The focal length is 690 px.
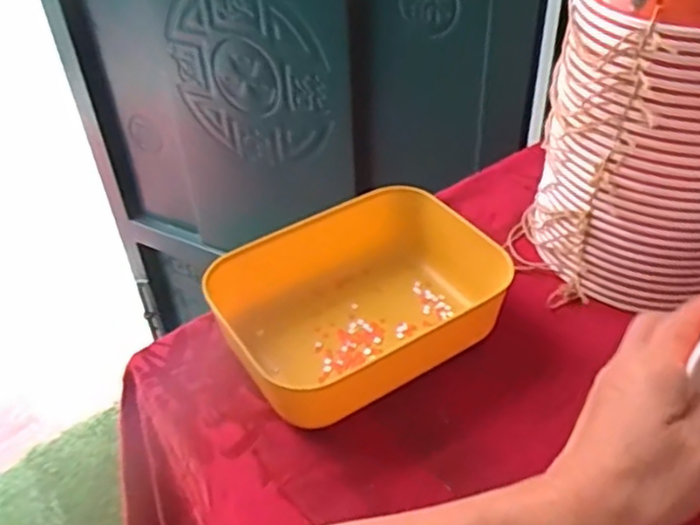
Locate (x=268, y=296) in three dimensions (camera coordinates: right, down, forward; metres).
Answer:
(-0.061, 0.026, 0.510)

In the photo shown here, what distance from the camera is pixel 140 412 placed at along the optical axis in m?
0.498

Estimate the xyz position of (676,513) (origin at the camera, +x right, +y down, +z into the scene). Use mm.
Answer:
(143, 110, 307)

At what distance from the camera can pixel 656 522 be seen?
12.09 inches

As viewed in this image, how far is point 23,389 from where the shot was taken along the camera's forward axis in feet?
5.122

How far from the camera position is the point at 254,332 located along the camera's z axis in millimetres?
498

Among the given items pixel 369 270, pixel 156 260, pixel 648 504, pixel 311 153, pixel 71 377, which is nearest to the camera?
pixel 648 504

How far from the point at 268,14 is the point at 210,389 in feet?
1.697

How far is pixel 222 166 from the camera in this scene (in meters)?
1.061

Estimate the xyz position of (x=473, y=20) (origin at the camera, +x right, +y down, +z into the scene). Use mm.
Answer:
(123, -240, 688)

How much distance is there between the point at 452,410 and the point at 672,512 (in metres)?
0.159

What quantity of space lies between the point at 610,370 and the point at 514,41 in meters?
0.415

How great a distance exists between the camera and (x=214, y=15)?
2.844 feet

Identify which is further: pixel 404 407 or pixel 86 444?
pixel 86 444

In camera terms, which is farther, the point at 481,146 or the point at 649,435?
the point at 481,146

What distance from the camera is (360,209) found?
1.747ft

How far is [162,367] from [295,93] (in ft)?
1.545

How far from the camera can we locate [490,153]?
28.98 inches

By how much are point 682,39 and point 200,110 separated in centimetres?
73.4

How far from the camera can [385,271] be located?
55.1 centimetres

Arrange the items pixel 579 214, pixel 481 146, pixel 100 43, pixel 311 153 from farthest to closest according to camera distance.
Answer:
pixel 100 43
pixel 311 153
pixel 481 146
pixel 579 214

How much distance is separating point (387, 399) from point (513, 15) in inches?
15.77
